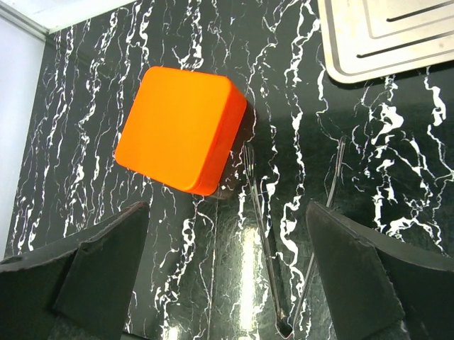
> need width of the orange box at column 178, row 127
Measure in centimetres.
Best guess: 19.3 centimetres.
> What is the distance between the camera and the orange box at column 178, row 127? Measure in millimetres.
Somewhere near 432 millimetres.
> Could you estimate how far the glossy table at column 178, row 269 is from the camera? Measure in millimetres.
463 millimetres from the camera.
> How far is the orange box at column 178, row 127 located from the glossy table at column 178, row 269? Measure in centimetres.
I get 23.4 centimetres.
